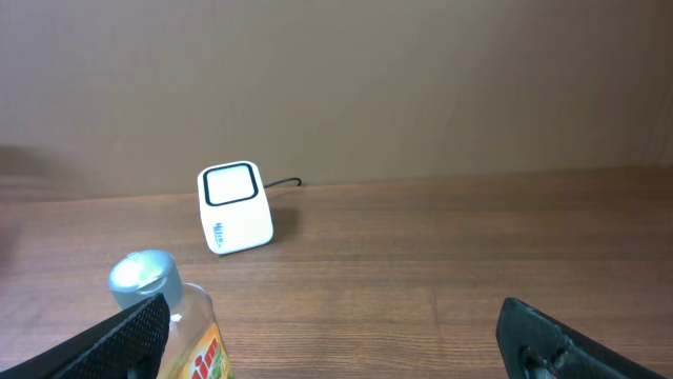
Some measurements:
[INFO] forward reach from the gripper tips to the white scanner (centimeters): 31.8
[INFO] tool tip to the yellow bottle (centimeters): 11.9
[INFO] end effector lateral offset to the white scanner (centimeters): left: 12.9
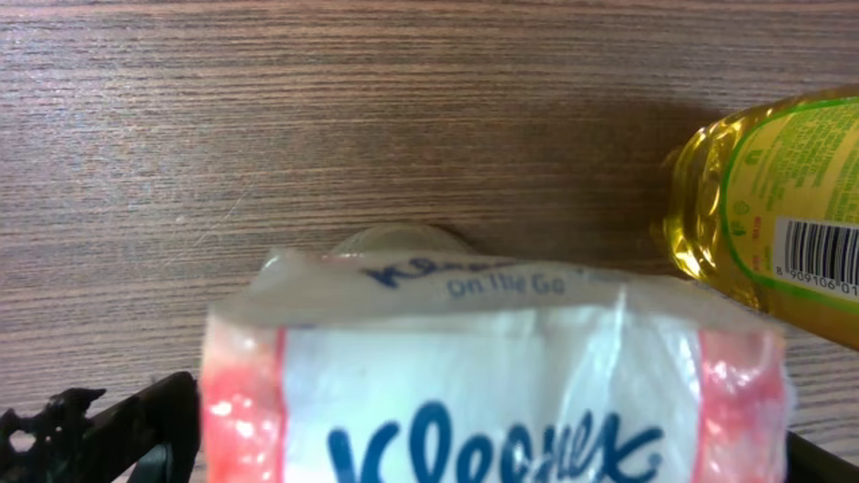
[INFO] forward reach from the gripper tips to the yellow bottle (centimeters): 3.4
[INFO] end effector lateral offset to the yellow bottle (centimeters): right: 8.8
